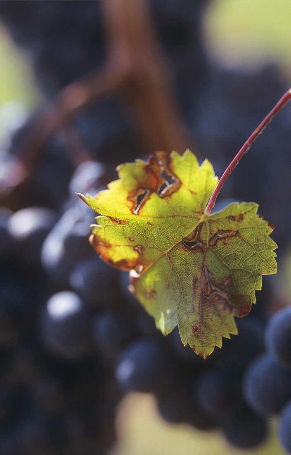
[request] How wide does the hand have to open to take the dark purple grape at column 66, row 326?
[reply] roughly 1.4 centimetres
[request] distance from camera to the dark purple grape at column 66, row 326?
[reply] 14.3 centimetres or so.
